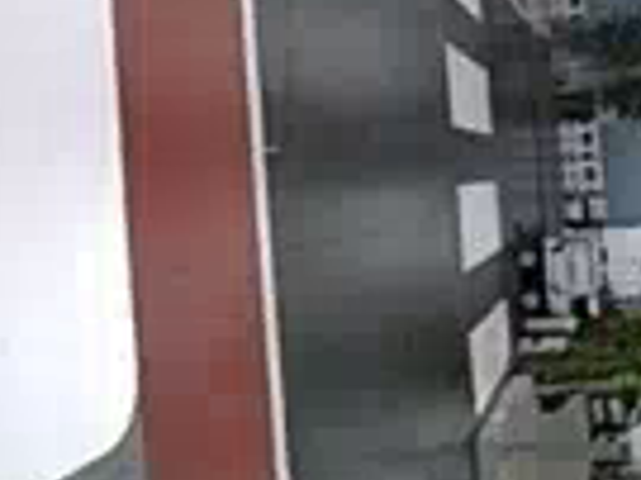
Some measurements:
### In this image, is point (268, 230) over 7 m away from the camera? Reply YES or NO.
NO

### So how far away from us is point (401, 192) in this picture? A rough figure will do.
5.1 m

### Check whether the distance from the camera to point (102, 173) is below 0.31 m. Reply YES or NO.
NO

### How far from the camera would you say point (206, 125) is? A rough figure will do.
2.8 m

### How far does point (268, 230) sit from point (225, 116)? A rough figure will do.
0.4 m

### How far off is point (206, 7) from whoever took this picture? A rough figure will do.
2.9 m

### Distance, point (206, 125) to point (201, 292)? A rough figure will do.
0.5 m

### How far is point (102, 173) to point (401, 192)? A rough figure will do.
4.6 m

